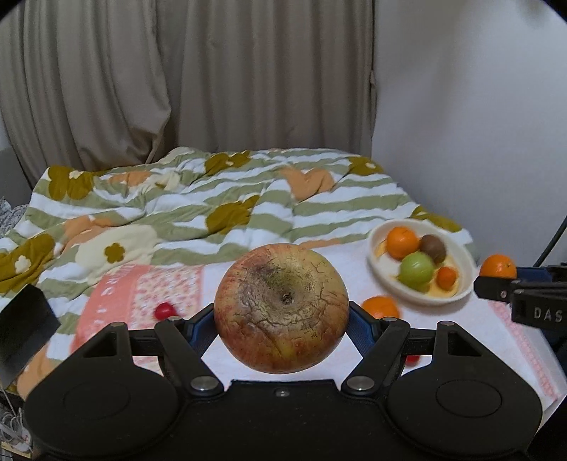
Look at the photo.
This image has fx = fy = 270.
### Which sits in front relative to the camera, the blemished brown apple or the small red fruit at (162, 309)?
blemished brown apple

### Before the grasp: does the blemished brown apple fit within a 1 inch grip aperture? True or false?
false

